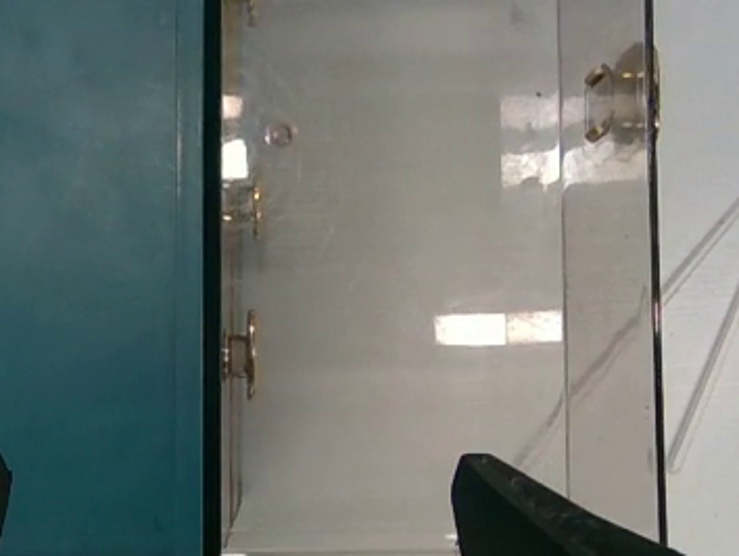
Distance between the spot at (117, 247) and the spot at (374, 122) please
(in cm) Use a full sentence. The straight-line distance between the spot at (117, 247) and the spot at (374, 122) is 27.6 cm.
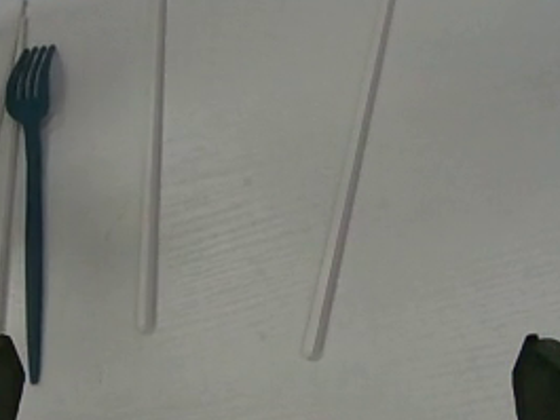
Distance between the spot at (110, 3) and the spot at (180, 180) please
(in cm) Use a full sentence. The straight-line distance between the spot at (110, 3) and the spot at (180, 180) is 10.8 cm.
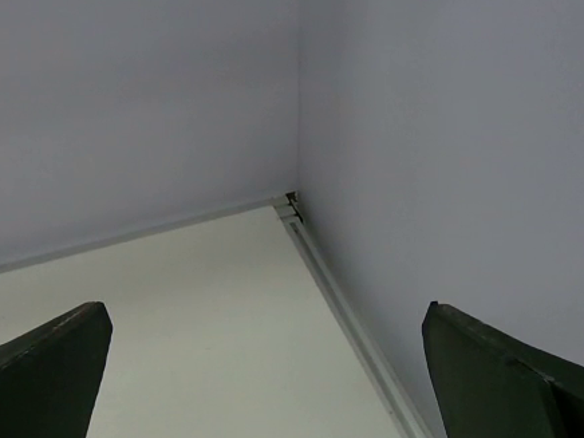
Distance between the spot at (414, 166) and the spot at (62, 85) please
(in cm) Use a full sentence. The straight-line distance between the spot at (414, 166) and the spot at (62, 85) is 45.4 cm.
